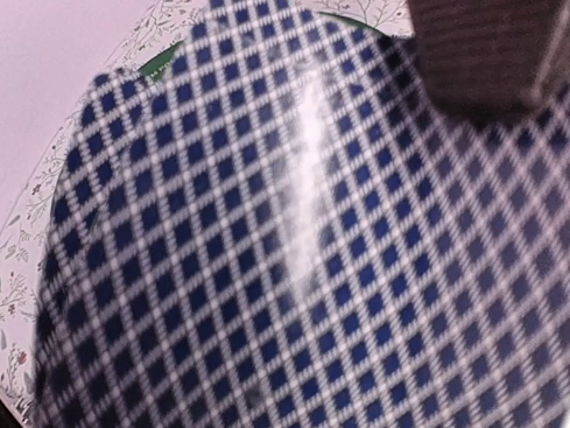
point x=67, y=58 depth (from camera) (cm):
56.1
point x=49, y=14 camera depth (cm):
50.8
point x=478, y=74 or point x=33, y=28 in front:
point x=478, y=74
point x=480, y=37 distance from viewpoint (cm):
3.7
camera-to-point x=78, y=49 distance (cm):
58.0
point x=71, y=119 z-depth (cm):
56.9
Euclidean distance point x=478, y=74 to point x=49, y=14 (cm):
68.9
